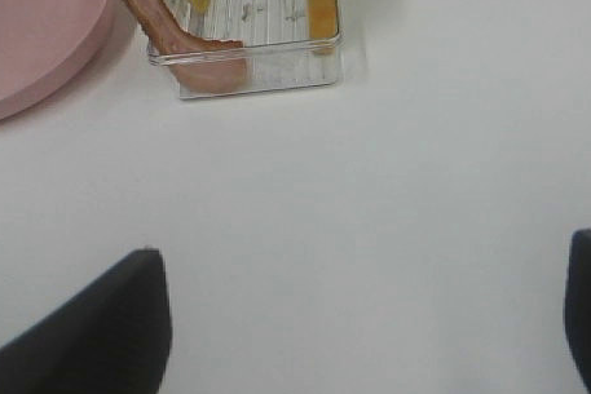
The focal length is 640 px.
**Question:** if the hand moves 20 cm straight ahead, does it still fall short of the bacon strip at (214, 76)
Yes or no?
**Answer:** yes

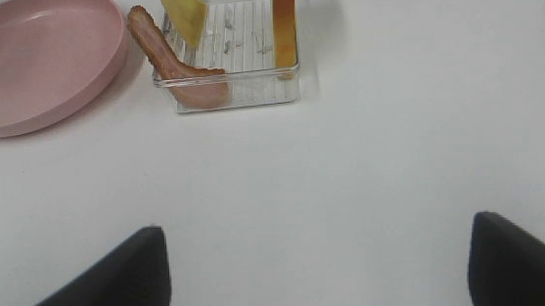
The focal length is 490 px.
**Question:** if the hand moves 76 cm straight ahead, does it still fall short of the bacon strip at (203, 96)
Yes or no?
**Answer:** no

